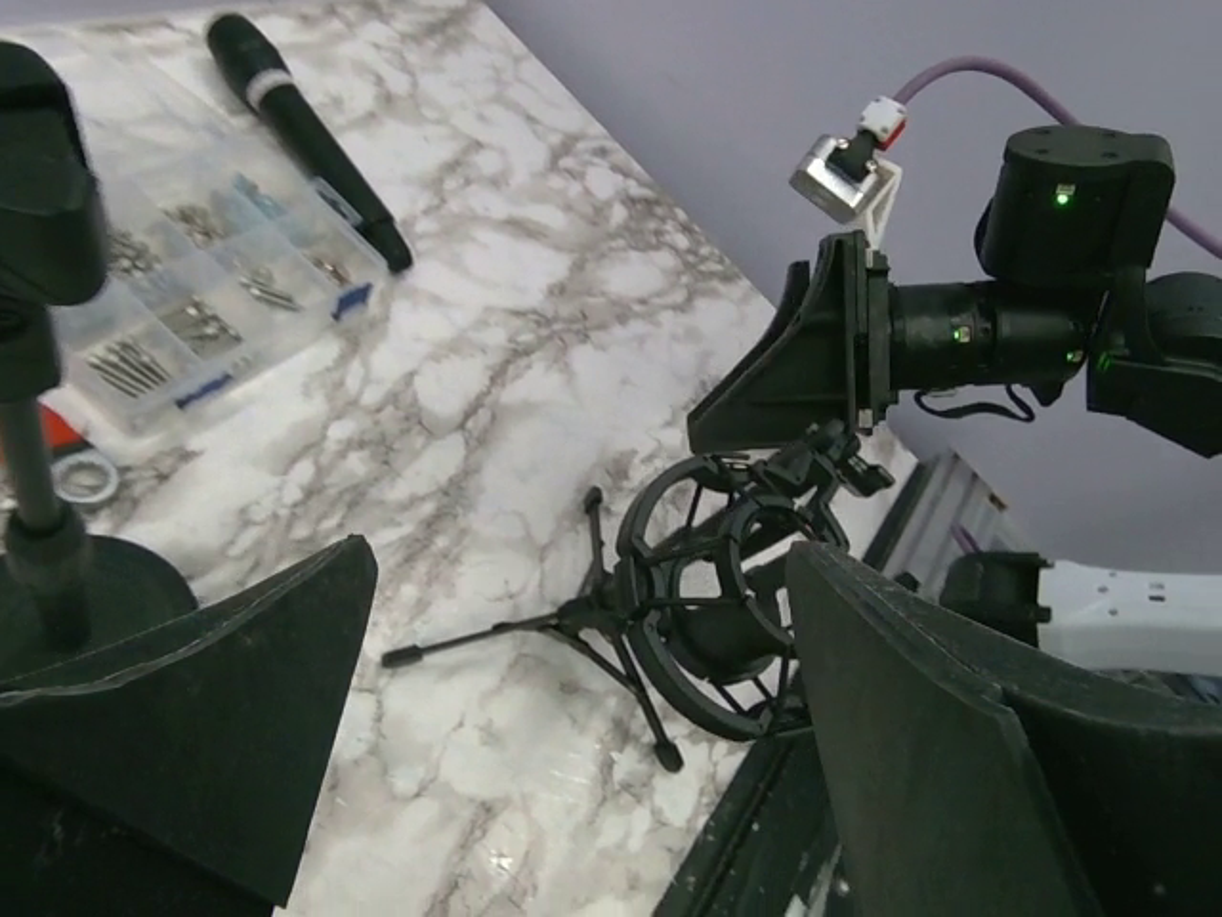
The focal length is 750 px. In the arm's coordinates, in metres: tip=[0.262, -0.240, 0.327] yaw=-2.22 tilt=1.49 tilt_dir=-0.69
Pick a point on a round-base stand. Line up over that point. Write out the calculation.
Round-base stand: at (138, 591)
Going straight down, the gripper lands at: (311, 816)
Error right in the image ~ -0.108 m
Error up in the image ~ 0.090 m
Image right, in the arm's axes = (cos(yaw), sin(yaw)) = (cos(-2.22), sin(-2.22)) = (-0.605, -0.797)
Image up, in the arm's axes = (-sin(yaw), cos(yaw)) = (0.797, -0.605)
Move = error right * image right + error up * image up = -0.108 * (-0.605, -0.797) + 0.090 * (0.797, -0.605) = (0.137, 0.032) m
Goal = tip + move = (0.262, -0.240) + (0.137, 0.032) = (0.399, -0.208) m
Distance to move = sqrt(0.137**2 + 0.032**2) = 0.141 m
Lined up to begin with (within 0.02 m)? 0.141 >= 0.02, so no
